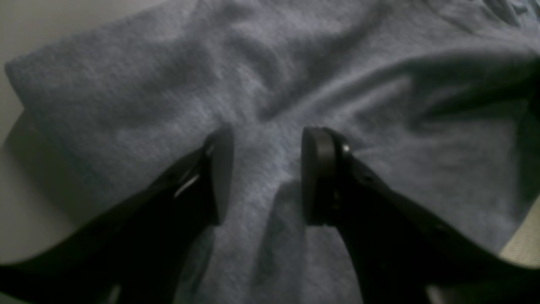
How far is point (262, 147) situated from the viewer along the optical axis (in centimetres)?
12.4

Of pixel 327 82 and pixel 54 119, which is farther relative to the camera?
pixel 327 82

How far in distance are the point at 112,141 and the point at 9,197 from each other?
0.06 m

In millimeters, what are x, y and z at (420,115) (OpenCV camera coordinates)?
(93, -25, 146)

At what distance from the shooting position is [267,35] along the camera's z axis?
5.23 inches

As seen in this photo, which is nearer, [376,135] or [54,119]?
[54,119]

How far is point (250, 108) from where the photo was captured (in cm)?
12.7

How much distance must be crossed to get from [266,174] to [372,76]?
9.1 centimetres

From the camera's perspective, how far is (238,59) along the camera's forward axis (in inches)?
5.10

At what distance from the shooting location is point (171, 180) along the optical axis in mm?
77

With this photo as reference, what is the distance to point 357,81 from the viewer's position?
0.14 metres

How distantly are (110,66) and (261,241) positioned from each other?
0.11 metres

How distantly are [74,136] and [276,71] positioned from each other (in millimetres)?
104

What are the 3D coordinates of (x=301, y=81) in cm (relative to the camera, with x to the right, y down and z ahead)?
(1.6, -4.3, 13.5)

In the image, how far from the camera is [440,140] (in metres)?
0.14

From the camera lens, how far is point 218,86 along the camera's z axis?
124 mm
